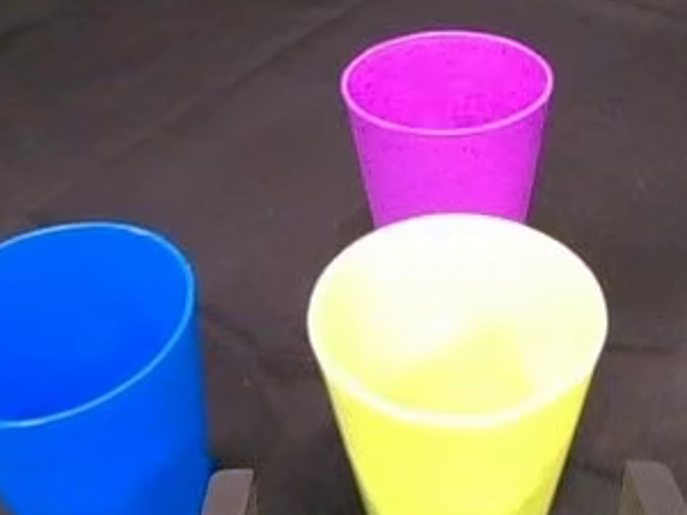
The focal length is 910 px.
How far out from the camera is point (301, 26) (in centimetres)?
48.7

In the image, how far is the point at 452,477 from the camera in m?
0.18

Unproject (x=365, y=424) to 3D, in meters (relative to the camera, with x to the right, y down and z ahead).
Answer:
(0.005, 0.033, 0.182)

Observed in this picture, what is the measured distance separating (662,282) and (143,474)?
0.20m

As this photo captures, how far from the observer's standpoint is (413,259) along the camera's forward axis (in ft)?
0.71

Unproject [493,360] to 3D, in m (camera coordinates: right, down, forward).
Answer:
(0.039, 0.026, 0.233)

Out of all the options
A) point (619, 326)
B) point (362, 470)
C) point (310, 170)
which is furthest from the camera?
point (310, 170)

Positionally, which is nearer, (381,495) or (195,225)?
(381,495)

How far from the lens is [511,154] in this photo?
0.843ft

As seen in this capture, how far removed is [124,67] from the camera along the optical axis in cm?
46.5

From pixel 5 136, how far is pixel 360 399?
304mm

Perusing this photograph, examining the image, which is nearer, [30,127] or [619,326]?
[619,326]

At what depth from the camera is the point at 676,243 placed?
0.33 metres

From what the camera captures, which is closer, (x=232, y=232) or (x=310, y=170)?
(x=232, y=232)

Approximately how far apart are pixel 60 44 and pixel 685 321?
357 millimetres

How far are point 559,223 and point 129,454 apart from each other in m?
0.20

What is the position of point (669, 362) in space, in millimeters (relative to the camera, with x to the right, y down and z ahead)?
(105, 34, 286)

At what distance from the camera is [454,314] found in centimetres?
22.8

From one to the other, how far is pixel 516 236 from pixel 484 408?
0.181 feet

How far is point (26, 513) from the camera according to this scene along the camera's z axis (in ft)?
0.68

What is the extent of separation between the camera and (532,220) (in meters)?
0.35

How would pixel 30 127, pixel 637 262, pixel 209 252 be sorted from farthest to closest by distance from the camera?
pixel 30 127
pixel 209 252
pixel 637 262

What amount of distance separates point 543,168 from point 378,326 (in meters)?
0.18
